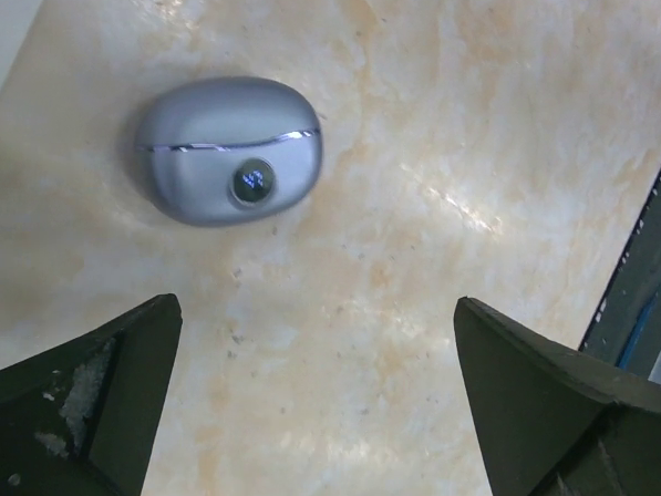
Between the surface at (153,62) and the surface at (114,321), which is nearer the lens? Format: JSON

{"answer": "surface at (114,321)"}

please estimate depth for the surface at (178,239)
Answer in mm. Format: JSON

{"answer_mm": 172}

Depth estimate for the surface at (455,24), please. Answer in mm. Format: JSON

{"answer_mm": 219}

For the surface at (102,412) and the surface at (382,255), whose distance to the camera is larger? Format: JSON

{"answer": "surface at (382,255)"}

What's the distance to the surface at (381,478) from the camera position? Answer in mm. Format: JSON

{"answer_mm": 266}

